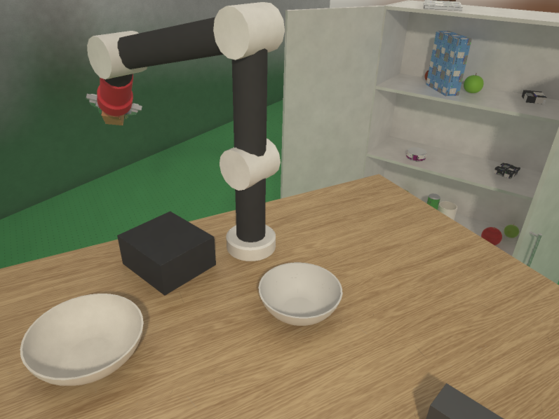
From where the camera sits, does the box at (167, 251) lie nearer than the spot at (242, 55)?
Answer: No.
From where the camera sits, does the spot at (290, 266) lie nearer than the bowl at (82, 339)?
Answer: No.
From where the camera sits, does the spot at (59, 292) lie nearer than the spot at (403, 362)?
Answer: No.
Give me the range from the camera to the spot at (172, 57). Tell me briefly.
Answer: 794 millimetres from the camera.
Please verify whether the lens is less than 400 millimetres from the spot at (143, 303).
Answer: No.
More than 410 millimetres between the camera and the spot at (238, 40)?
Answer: Yes.
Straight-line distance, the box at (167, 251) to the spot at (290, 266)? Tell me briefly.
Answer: Just about 228 millimetres.
